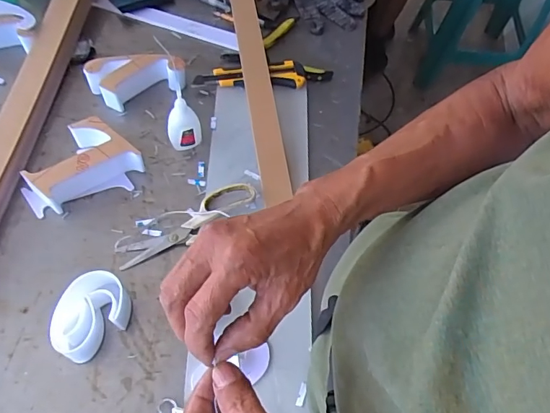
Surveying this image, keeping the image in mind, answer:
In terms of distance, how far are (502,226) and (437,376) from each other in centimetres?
10.0

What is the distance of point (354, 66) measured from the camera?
739mm

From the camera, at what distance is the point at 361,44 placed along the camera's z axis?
77.1cm

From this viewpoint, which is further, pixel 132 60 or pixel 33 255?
pixel 132 60

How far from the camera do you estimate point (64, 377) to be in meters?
0.47

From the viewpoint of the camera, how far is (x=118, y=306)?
47.5 centimetres

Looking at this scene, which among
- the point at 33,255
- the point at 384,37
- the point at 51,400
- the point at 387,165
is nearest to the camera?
the point at 387,165

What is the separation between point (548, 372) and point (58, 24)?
0.74 m

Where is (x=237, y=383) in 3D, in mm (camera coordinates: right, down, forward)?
(-24, 115, 283)

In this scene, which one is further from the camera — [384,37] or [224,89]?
[384,37]

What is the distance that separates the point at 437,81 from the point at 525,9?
541 mm

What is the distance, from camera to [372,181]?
33.7cm

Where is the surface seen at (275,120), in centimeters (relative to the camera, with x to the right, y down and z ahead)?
(0.0, -12.4, 65.5)

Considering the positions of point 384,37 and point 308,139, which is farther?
point 384,37

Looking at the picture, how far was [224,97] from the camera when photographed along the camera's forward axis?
67.2 cm

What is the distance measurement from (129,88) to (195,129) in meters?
0.12

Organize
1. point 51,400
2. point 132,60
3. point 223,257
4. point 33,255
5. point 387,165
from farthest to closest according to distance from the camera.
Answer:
point 132,60, point 33,255, point 51,400, point 387,165, point 223,257

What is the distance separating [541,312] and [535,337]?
0.01 metres

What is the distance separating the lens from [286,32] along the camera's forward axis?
0.75 meters

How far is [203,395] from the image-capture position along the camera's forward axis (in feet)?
0.93

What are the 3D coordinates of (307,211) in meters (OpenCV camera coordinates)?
(0.022, 0.004, 0.312)

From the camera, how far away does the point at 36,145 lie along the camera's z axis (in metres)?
0.61

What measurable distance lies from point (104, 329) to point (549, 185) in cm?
45.3
